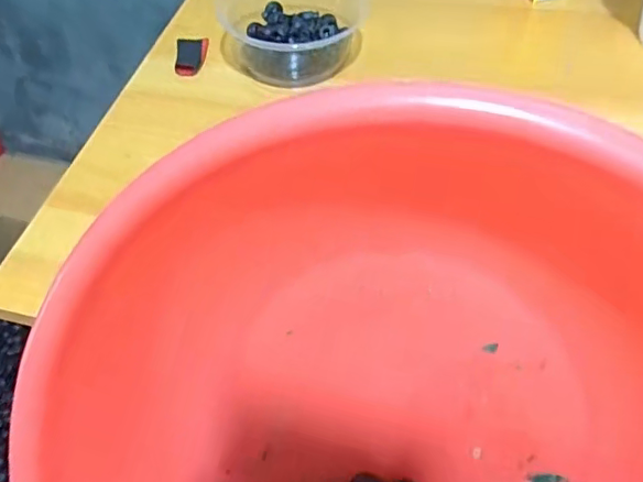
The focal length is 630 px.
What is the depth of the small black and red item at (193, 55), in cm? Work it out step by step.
Endpoints: (191, 38), (191, 76)
True size ≈ 3.7 cm
Size in pixels = 76 − 38 = 38 px
Depth = focal length × true size ÷ size in pixels = 630 × 3.7 ÷ 38 = 61.3 cm
